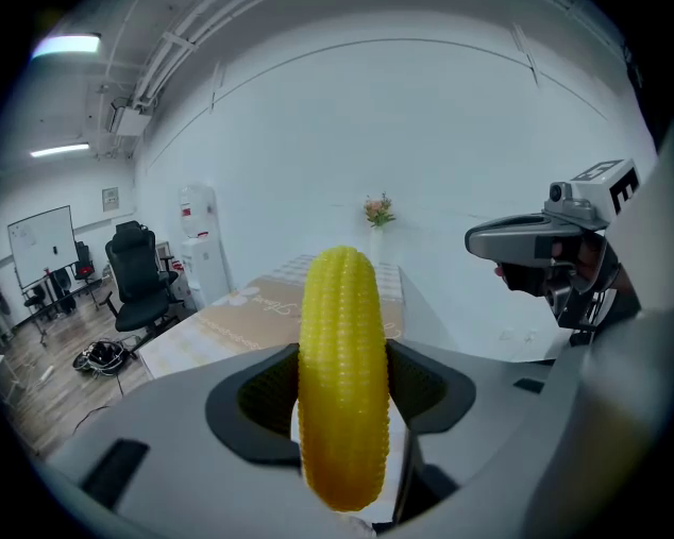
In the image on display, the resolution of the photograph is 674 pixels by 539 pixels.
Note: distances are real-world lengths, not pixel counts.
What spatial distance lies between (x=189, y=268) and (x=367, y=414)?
169.7 cm

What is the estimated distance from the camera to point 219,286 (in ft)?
4.323

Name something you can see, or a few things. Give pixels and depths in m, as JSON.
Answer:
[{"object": "corn cob", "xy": [340, 370], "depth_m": 0.081}]

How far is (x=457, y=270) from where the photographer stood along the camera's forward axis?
2.447 ft

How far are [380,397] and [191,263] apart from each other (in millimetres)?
1626

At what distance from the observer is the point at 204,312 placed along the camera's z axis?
16.42 inches

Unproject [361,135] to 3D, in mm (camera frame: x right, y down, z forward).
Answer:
(131, -694, 678)

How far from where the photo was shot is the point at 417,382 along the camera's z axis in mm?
67

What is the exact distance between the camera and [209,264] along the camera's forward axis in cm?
120.5

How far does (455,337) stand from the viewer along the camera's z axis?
2.814ft

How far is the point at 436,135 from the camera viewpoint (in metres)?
0.567

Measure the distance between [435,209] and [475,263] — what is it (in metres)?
0.365

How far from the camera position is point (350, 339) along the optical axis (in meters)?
0.089

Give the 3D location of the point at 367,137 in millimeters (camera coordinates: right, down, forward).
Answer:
(157, -677, 674)

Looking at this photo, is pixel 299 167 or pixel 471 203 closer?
pixel 471 203

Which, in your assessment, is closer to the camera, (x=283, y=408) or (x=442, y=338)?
(x=283, y=408)

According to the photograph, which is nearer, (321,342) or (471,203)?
(321,342)

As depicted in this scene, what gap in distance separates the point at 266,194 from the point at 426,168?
968 mm
